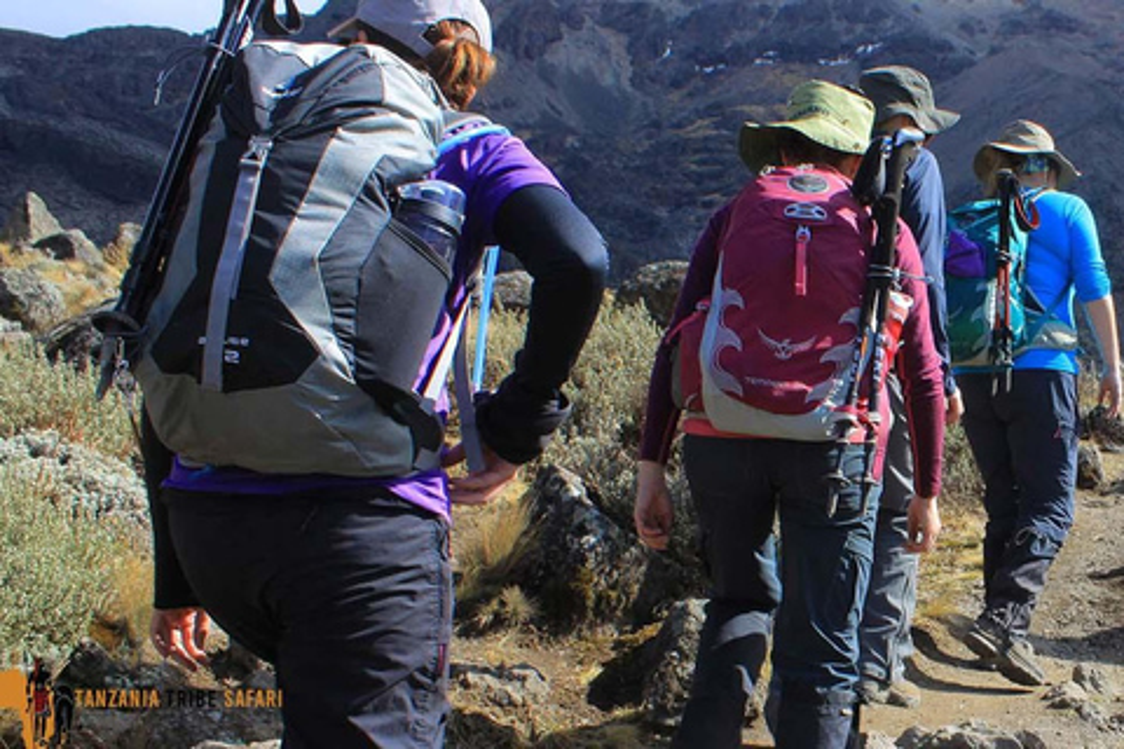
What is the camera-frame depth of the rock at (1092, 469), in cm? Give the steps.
Opposite edges: (1092, 442), (1090, 490)
Real span parallel to the image plane ≈ 28.1 cm
Apparent span = √((1092 − 1090)² + (490 − 442)²) = 48 px
Focal length ≈ 1170 px
Depth = focal length × real span / apparent span = 1170 × 28.1 / 48 = 684.9 cm
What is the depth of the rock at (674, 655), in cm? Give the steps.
Opposite edges: (689, 598), (661, 727)
Real span parallel to the image plane ≈ 40.3 cm
Apparent span = √((689 − 661)² + (727 − 598)²) = 132 px
Depth = focal length × real span / apparent span = 1170 × 40.3 / 132 = 357.2 cm
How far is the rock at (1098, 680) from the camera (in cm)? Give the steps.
Opposite edges: (1072, 672), (1123, 689)
Real span parallel to the image plane ≈ 18.3 cm
Apparent span = √((1123 − 1072)² + (689 − 672)²) = 54 px
Depth = focal length × real span / apparent span = 1170 × 18.3 / 54 = 396.5 cm
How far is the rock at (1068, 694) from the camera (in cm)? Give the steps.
Opposite edges: (1043, 697), (1089, 697)
Real span parallel to the image plane ≈ 14.5 cm
Apparent span = 1089 − 1043 = 46 px
Depth = focal length × real span / apparent span = 1170 × 14.5 / 46 = 368.8 cm
